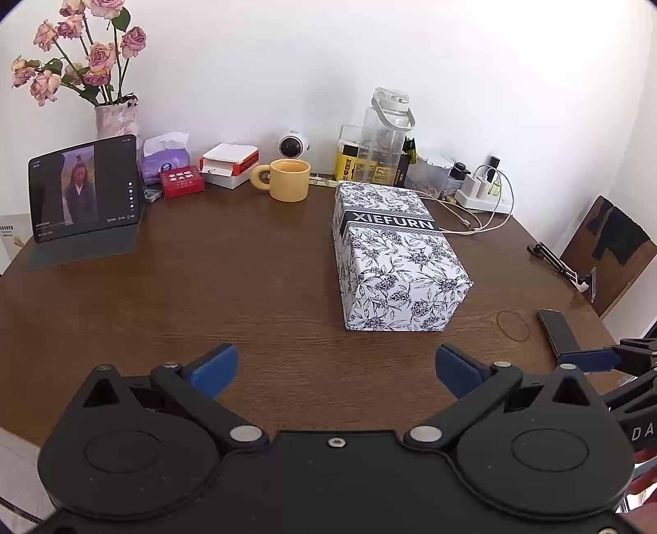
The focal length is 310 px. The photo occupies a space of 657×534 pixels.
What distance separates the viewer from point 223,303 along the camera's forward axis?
42.7 centimetres

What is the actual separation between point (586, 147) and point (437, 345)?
1.143m

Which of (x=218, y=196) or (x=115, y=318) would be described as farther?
(x=218, y=196)

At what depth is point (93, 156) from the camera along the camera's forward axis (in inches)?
17.78

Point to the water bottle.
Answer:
(384, 135)

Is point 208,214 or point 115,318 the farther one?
point 208,214

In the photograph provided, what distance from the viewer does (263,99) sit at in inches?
27.63

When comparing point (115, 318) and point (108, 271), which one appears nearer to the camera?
point (115, 318)

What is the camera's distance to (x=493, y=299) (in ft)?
1.749

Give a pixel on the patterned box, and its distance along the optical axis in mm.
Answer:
[394,262], 387 mm

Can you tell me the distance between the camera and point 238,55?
2.005ft

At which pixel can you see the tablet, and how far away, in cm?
(83, 186), 45.8 cm

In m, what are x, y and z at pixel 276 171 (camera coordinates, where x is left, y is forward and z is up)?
(0.134, 0.646, 0.222)

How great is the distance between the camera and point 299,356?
379mm

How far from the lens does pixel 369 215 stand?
47.7 centimetres

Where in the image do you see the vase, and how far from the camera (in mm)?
(117,121), 535 mm

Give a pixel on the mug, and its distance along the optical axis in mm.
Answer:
(288,180), 656 mm

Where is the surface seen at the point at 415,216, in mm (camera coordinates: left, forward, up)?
(-132, 503, 93)

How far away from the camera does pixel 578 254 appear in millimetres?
1018

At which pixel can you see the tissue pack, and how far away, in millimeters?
(164,158), 669 millimeters

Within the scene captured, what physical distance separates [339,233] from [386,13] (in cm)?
61.8

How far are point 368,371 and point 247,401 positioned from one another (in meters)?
0.156

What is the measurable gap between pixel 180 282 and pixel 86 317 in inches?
6.72
